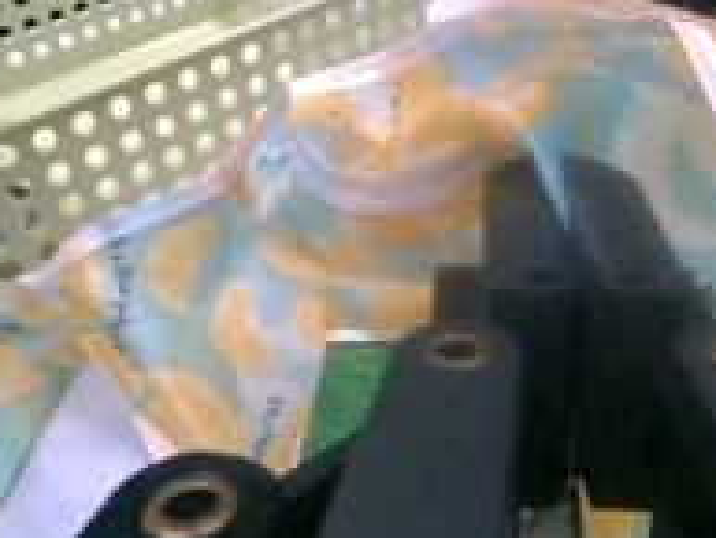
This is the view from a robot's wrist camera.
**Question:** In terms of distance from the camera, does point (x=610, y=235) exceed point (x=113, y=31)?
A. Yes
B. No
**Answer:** B

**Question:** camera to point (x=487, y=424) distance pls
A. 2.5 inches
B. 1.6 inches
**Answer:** A

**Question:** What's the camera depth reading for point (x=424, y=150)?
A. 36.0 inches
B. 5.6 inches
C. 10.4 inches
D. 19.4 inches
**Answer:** B

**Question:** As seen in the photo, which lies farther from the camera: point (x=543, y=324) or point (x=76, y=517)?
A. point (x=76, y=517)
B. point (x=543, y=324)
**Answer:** A

